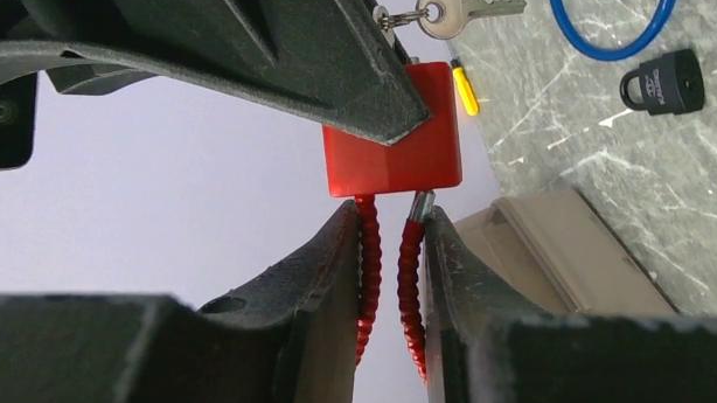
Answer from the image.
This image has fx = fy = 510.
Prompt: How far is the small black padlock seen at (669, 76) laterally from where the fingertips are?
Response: right by 22.6 centimetres

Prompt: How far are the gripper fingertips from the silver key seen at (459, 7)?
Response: 6.1 centimetres

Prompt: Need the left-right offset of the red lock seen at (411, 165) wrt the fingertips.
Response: right by 0.4 centimetres

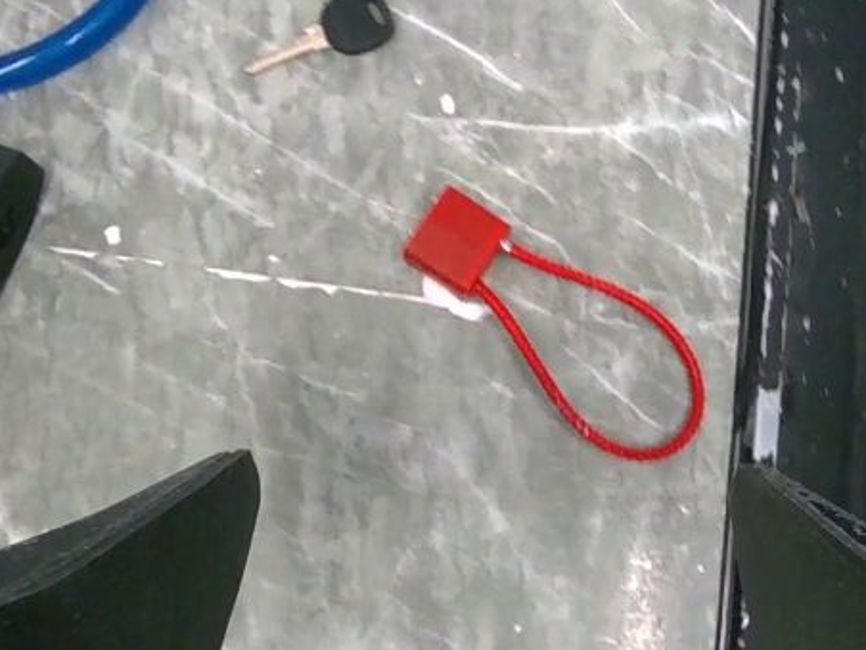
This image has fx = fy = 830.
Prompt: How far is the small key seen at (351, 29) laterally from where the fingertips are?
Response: left by 6.9 centimetres

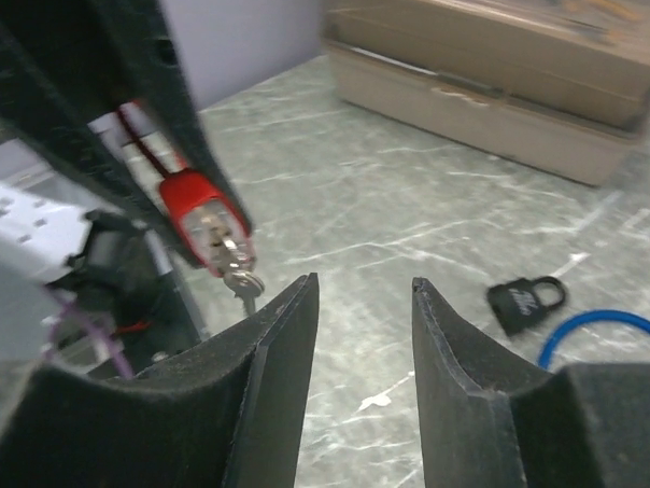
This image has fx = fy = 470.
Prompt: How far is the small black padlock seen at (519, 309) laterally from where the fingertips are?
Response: right by 15.7 centimetres

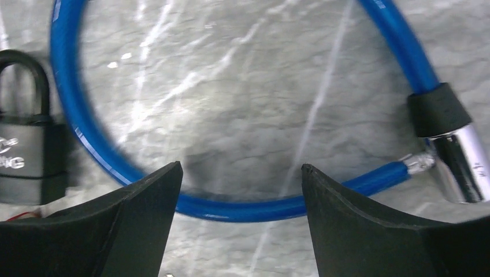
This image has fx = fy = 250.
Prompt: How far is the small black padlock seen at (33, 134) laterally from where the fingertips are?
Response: left by 11.8 centimetres

